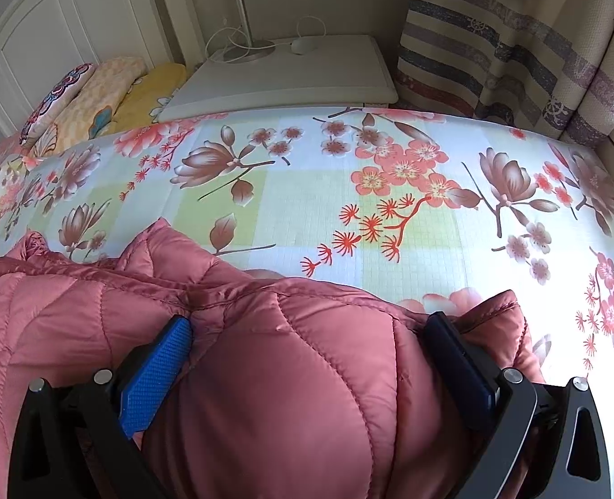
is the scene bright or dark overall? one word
Bright

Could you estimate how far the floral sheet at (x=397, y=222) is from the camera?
Its depth is about 15.0 cm.

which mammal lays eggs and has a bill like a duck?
the platypus

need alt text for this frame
Two gripper fingers press into a puffy quilted garment on a flower-patterned bed.

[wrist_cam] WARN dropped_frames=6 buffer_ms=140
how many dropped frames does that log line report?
It reports 6 dropped frames.

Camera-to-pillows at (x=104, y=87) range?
About 57.8 cm.

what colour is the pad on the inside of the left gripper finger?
bright blue

